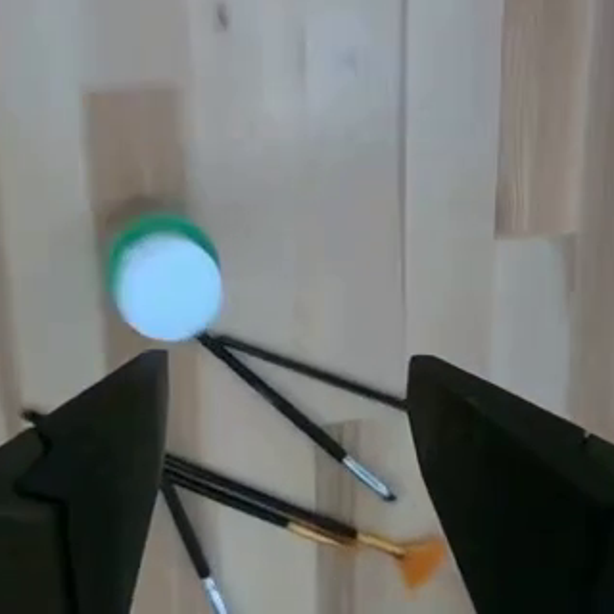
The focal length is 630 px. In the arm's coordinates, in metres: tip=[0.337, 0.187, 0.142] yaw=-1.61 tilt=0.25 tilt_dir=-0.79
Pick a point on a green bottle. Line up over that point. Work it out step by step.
Green bottle: pixel (165, 283)
Spot straight below the gripper: (195, 253)
Error right in the image ≈ -0.018 m
Error up in the image ≈ 0.007 m, ignoring height (the point only appears below the landing spot because of the viewpoint)
Image right, in the arm's axes = (cos(yaw), sin(yaw)) = (cos(-1.61), sin(-1.61)) = (-0.039, -0.999)
Image up, in the arm's axes = (-sin(yaw), cos(yaw)) = (0.999, -0.039)
Move = error right × image right + error up × image up = -0.018 × (-0.039, -0.999) + 0.007 × (0.999, -0.039) = (0.008, 0.018) m
New position = tip + move = (0.337, 0.187) + (0.008, 0.018) = (0.345, 0.205) m
Length of the move = √(0.008² + 0.018²) = 0.01970 m
Lined up before the move (within 0.02 m)? 0.01970 < 0.02, so yes
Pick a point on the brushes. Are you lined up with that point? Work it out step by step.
Brushes: pixel (288, 411)
Spot straight below the gripper: (195, 253)
Error right in the image ≈ 0.042 m
Error up in the image ≈ -0.072 m
Image right, in the arm's axes = (cos(yaw), sin(yaw)) = (cos(-1.61), sin(-1.61)) = (-0.039, -0.999)
Image up, in the arm's axes = (-sin(yaw), cos(yaw)) = (0.999, -0.039)
Move = error right × image right + error up × image up = 0.042 × (-0.039, -0.999) + (-0.072) × (0.999, -0.039) = (-0.074, -0.039) m
New position = tip + move = (0.337, 0.187) + (-0.074, -0.039) = (0.263, 0.148) m
Length of the move = √((-0.074)² + (-0.039)²) = 0.084 m
Lined up (within 0.02 m)? 0.084 ≥ 0.02, so no
